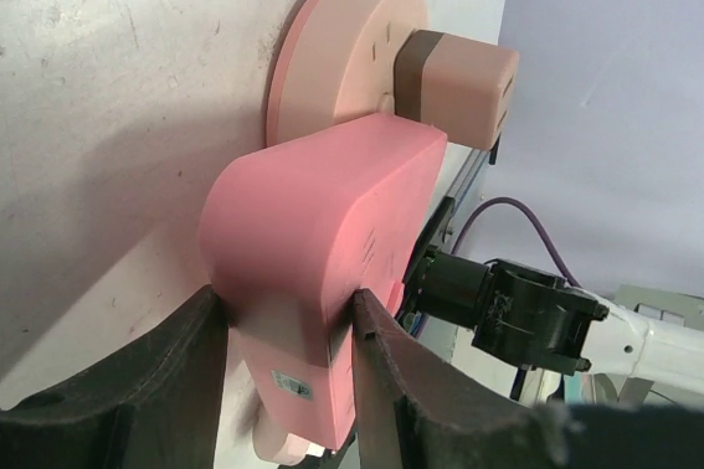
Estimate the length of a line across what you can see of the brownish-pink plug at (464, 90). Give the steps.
Actual size ≈ 4.7 cm
Edges: (395, 71), (508, 103)
Size in pixels = √((508 - 395)² + (103 - 71)²) = 117 px
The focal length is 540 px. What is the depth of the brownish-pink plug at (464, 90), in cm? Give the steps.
Depth = focal length · actual size / size in pixels = 540 · 4.7 / 117 = 21.7 cm
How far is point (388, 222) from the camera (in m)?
0.151
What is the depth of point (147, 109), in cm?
15.0
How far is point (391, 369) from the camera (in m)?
0.087
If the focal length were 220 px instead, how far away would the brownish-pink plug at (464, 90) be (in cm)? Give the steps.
Depth = focal length · actual size / size in pixels = 220 · 4.7 / 117 = 8.8 cm
